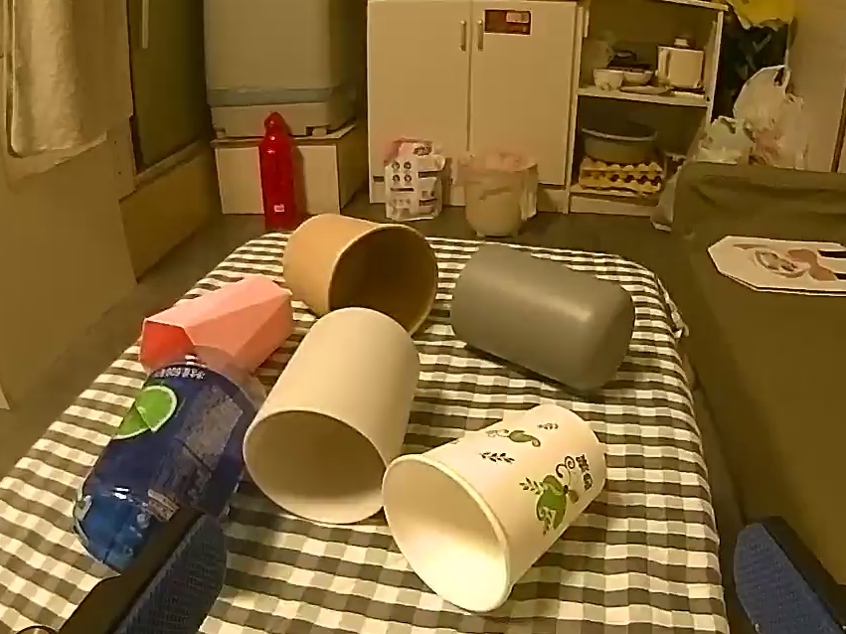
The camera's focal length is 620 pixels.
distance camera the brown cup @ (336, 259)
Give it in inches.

~14.7 in

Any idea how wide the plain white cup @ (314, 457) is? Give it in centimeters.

~6.4 cm

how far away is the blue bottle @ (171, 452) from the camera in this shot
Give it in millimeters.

~231 mm

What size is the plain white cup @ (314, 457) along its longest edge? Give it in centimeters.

~11.3 cm

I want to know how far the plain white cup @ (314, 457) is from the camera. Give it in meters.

~0.290 m

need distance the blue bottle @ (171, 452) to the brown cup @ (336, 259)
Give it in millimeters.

~177 mm

